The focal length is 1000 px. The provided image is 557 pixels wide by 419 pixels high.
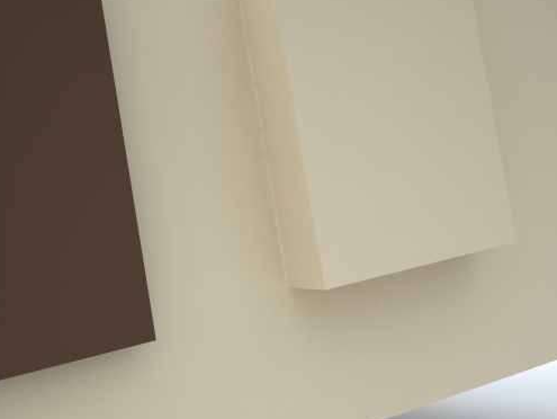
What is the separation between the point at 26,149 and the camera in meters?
3.51

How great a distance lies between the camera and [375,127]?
13.6ft

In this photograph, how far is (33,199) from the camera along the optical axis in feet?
11.5

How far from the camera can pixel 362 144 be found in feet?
13.5

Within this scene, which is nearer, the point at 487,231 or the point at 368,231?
the point at 368,231

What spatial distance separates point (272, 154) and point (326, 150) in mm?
251

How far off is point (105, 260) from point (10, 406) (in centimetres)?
60

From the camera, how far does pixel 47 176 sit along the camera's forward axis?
355 centimetres

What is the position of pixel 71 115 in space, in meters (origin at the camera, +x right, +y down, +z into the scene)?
(-0.76, -0.34, 3.60)

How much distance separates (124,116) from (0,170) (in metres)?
0.59

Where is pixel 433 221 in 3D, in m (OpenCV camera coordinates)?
(0.66, 0.05, 4.28)

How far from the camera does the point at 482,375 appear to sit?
15.6 feet

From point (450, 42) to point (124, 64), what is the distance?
148 centimetres

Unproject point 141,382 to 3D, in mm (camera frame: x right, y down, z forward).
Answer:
(-523, 653, 3844)

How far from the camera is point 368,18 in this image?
416cm

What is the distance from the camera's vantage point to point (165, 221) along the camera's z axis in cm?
393

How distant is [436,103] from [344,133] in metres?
0.51

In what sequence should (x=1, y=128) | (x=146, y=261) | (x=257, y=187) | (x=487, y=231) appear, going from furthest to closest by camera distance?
(x=487, y=231) → (x=257, y=187) → (x=146, y=261) → (x=1, y=128)

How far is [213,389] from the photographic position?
13.1ft

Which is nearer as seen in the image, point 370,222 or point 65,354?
point 65,354

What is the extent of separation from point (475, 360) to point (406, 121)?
4.04ft

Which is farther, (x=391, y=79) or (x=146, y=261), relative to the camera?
(x=391, y=79)

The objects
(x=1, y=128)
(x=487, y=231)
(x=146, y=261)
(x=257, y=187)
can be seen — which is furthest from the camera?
(x=487, y=231)
